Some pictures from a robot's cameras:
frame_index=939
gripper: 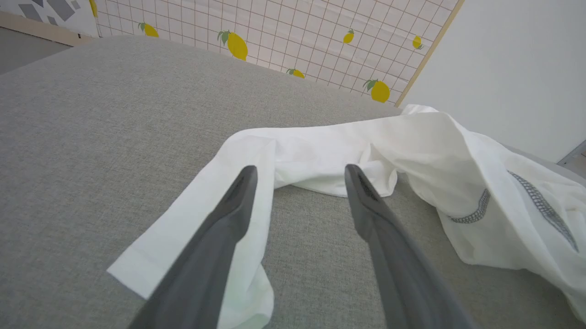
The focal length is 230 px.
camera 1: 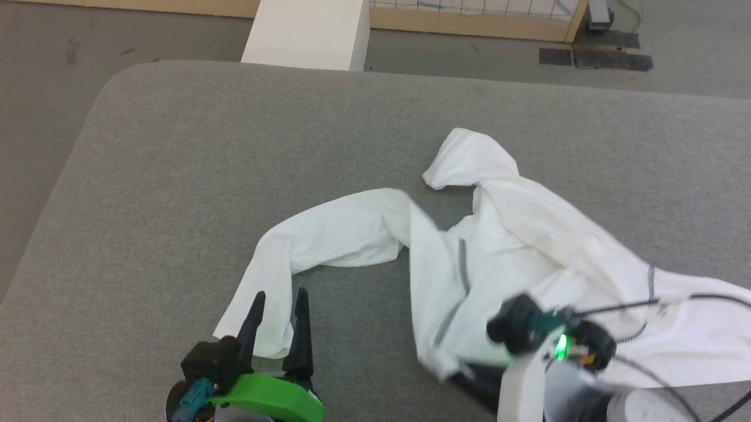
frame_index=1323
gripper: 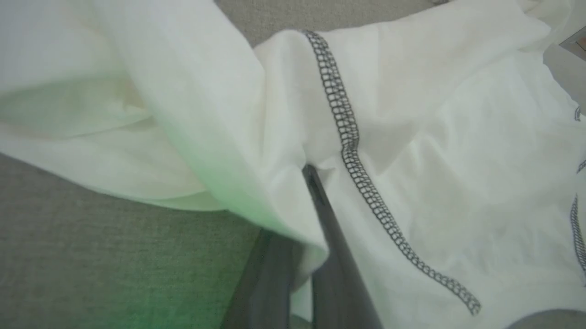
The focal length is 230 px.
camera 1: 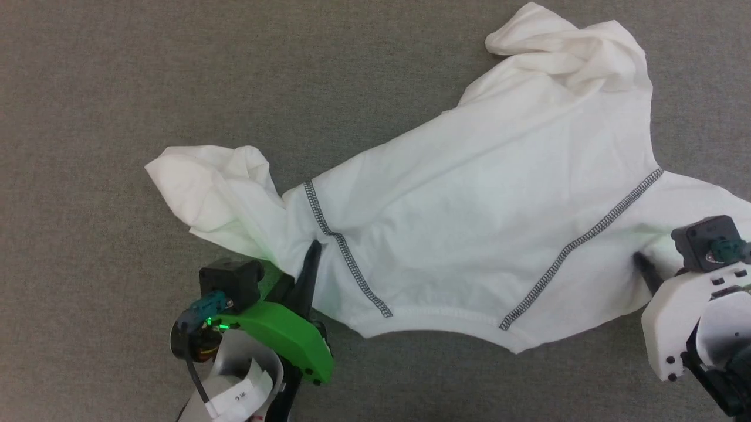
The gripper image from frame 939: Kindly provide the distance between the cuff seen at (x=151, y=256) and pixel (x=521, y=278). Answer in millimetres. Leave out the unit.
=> 297
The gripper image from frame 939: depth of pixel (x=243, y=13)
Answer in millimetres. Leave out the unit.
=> 772
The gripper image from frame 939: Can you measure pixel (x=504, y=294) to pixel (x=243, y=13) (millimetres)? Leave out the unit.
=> 925
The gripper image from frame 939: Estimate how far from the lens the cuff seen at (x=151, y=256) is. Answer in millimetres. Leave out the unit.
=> 133
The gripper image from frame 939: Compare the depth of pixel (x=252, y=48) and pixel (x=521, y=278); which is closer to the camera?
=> pixel (x=521, y=278)
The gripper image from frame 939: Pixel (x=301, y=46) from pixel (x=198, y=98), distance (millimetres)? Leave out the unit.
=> 677
